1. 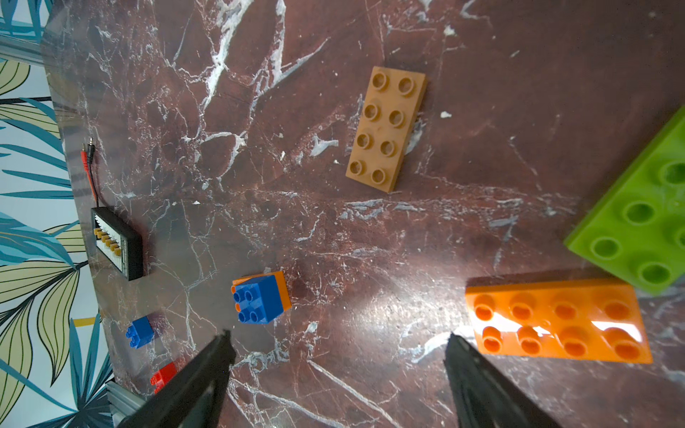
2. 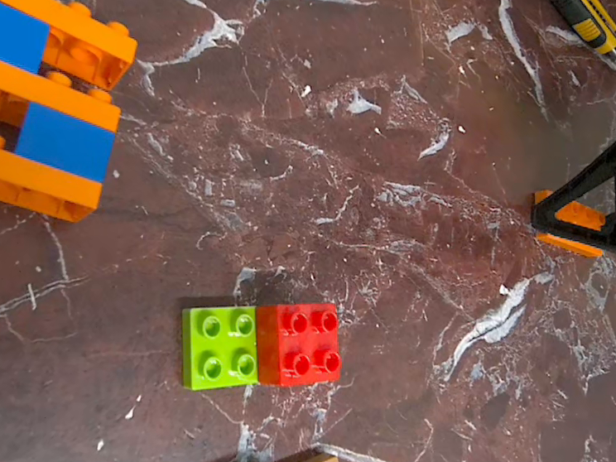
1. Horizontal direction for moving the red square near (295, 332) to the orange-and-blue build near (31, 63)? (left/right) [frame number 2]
Left.
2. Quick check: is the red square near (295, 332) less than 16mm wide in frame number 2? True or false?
False.
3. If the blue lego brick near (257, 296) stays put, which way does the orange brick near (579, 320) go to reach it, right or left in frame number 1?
Left.
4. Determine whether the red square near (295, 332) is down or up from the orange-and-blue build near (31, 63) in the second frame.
Down.
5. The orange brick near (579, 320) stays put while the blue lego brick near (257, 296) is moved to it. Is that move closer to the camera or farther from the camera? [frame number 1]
Closer.
